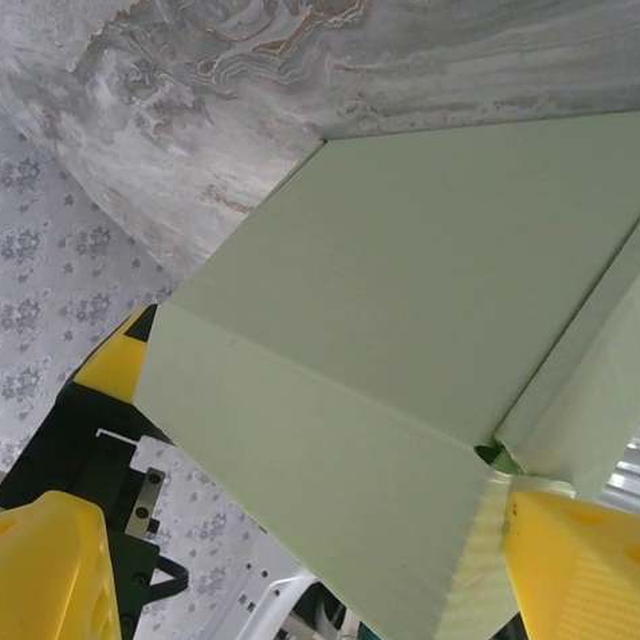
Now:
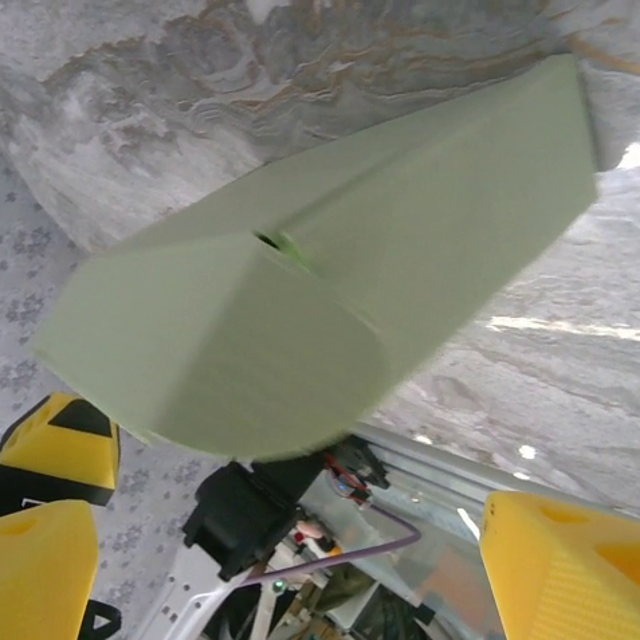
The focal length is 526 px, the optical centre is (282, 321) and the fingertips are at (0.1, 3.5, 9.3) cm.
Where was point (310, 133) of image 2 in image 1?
[341, 67]
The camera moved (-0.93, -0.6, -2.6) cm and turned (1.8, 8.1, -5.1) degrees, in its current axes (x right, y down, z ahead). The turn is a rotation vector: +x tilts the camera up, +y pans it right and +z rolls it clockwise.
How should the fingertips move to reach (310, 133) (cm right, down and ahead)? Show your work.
Same point in image 1: (341, 67)
Lens distortion: small
Without the rotation = (341, 67) rotated by (-1.8, -8.1, 5.1) degrees = (287, 92)
Disparity in y = 92 − 133 = -41 px
Pixels from centre = 92 − 321 = -229 px
Depth = (focal length × move down − pixels from centre × move ahead) / disparity = (526 × (-0.6) − (-229) × (-2.6)) / (-41) = (-315.6 − 595.4) / (-41) = -911 / (-41) = 22.2 cm
Right of the camera = (x − centre x) × depth / focal length = (310 − 282) × 22.2 / 526 = 1.2 cm
Down from the camera = (y − centre y) × depth / focal length = (133 − 321) × 22.2 / 526 = -7.9 cm
Offset = (right, down, depth) − fingertips = (1.2, -7.9, 22.2) − (0.1, 3.5, 9.3) = (1.1, -11.4, 12.9) cm
If I closed now, would that point be between the fingertips? no
